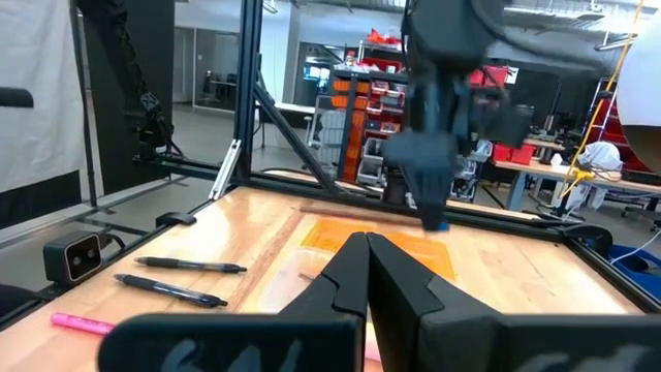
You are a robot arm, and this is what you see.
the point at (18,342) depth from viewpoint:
28.8 cm.
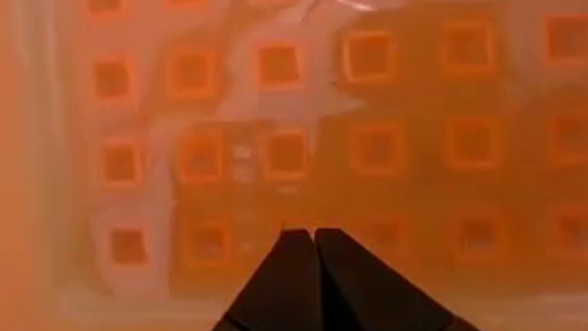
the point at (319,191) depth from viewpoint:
13.9 cm.
